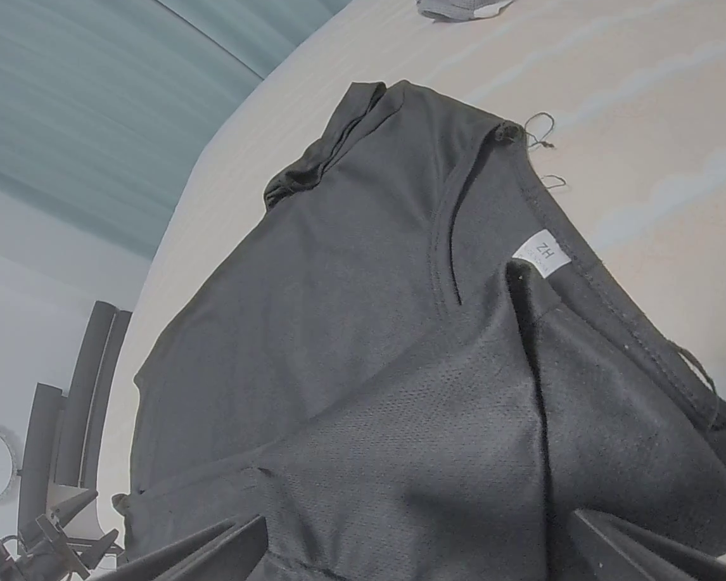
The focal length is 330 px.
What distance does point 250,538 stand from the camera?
7.6cm

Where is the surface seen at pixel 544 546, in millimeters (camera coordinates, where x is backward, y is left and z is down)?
(-73, -56, 79)

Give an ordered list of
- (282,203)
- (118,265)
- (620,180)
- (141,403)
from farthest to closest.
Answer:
(118,265) → (141,403) → (282,203) → (620,180)

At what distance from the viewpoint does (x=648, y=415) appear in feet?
0.236

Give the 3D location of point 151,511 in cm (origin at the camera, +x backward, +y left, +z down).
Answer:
(-29.6, 25.8, 23.9)

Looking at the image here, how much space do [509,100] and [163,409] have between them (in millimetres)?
470

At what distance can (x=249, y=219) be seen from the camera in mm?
405

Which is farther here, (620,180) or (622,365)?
(620,180)

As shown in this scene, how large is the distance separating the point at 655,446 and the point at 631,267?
0.225ft

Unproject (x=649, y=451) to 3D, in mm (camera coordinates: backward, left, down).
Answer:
(-67, -85, 45)

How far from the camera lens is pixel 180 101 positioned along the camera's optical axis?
4.710 feet

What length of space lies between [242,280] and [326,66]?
447 mm

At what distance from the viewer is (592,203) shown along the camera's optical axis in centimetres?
12.4

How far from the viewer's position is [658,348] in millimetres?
82

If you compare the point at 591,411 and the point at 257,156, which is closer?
the point at 591,411

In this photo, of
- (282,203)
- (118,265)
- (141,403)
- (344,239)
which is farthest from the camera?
(118,265)

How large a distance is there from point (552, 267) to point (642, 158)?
7.3 centimetres

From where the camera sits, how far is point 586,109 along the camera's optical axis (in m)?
0.148

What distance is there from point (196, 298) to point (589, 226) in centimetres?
43.2

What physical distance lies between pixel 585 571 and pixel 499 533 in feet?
0.103

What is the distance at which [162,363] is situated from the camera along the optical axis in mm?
425

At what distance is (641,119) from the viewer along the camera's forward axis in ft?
0.403

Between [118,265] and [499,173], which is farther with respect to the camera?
[118,265]
